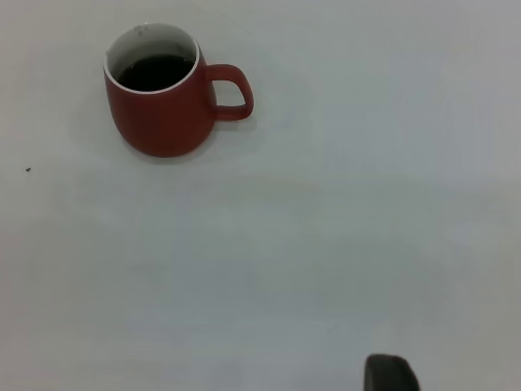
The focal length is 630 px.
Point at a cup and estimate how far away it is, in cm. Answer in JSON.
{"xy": [161, 102], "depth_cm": 51.4}
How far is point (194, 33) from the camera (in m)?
0.658
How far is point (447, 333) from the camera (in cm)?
49.7
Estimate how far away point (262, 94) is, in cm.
61.8
